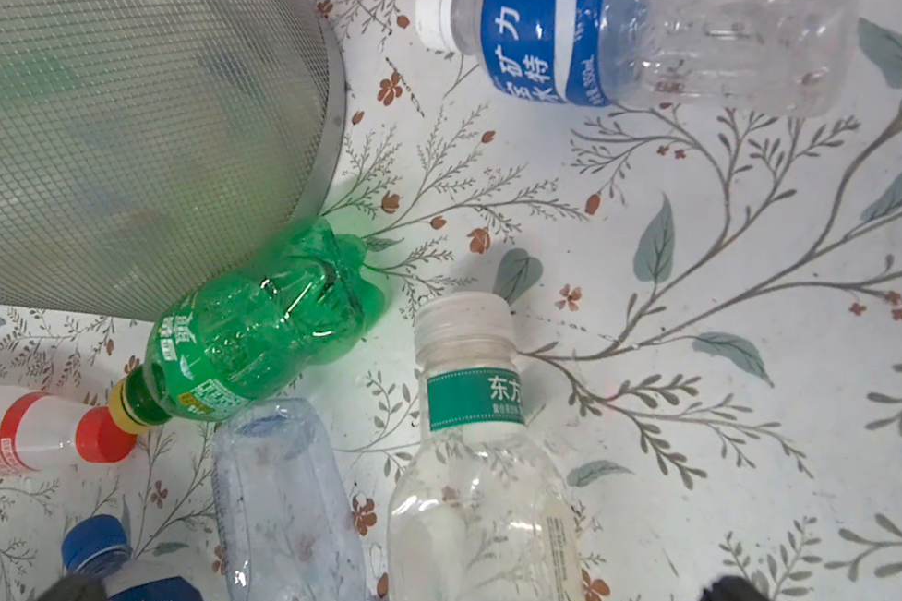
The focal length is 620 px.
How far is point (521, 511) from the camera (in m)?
0.20
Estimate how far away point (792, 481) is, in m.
0.20
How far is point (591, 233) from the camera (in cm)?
25.8
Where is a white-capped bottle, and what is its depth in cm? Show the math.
Pixel: (484, 586)
Edge pixels: (388, 566), (579, 557)
Apparent span = √((579 − 388)² + (566 − 557)²) = 191 px
Actual span ≈ 6.5 cm
Distance from the camera = focal length × actual span / apparent span = 620 × 6.5 / 191 = 21.1 cm
